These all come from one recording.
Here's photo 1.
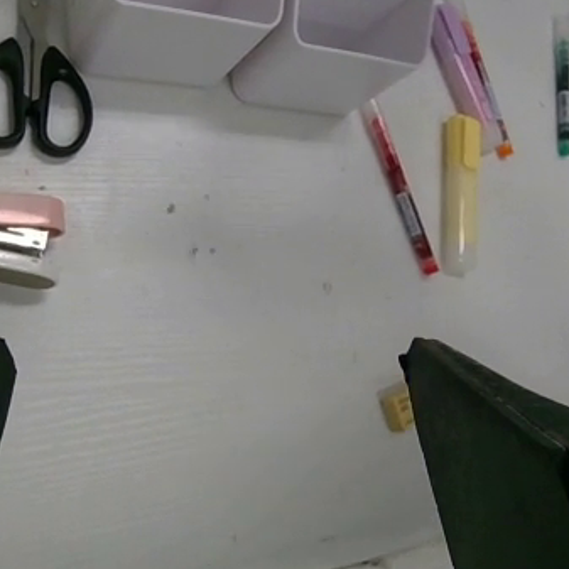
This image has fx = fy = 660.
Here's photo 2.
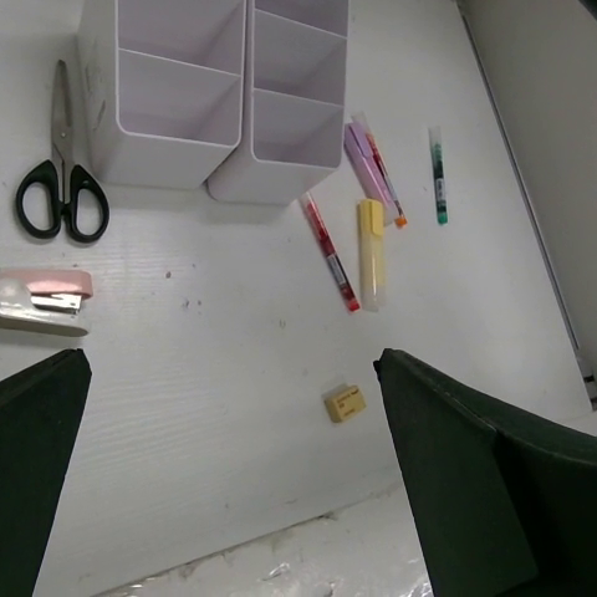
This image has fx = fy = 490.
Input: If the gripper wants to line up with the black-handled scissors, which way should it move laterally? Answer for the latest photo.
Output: left
